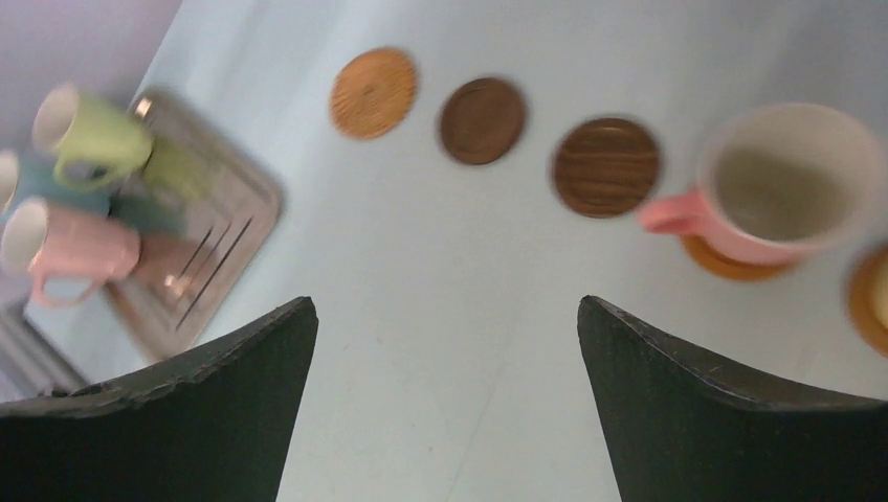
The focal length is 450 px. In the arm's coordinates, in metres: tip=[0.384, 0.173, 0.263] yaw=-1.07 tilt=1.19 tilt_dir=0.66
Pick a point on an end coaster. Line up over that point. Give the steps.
End coaster: at (861, 287)
Spot straight below the gripper: (558, 348)
Gap right in the picture: about 0.204 m
Gap up in the picture: about 0.035 m
Picture right, in the arm's axes = (cos(yaw), sin(yaw)) = (cos(-1.07), sin(-1.07)) = (0.480, -0.877)
Picture up, in the arm's axes = (-sin(yaw), cos(yaw)) = (0.877, 0.480)
Move = gap right * picture right + gap up * picture up = 0.204 * (0.480, -0.877) + 0.035 * (0.877, 0.480) = (0.129, -0.162) m
New position = tip + move = (0.384, 0.173) + (0.129, -0.162) = (0.513, 0.011) m
Length of the move = sqrt(0.129^2 + (-0.162)^2) = 0.207 m
Lined up to begin with (within 0.02 m)? 0.207 >= 0.02, so no
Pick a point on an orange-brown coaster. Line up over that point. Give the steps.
Orange-brown coaster: at (374, 88)
Spot straight below the gripper: (558, 348)
Gap right in the picture: about -0.178 m
Gap up in the picture: about 0.281 m
Picture right, in the arm's axes = (cos(yaw), sin(yaw)) = (cos(-1.07), sin(-1.07)) = (0.480, -0.877)
Picture up, in the arm's axes = (-sin(yaw), cos(yaw)) = (0.877, 0.480)
Move = gap right * picture right + gap up * picture up = -0.178 * (0.480, -0.877) + 0.281 * (0.877, 0.480) = (0.161, 0.291) m
New position = tip + move = (0.384, 0.173) + (0.161, 0.291) = (0.545, 0.464) m
Length of the move = sqrt(0.161^2 + 0.291^2) = 0.333 m
Lined up to begin with (within 0.02 m)? 0.333 >= 0.02, so no
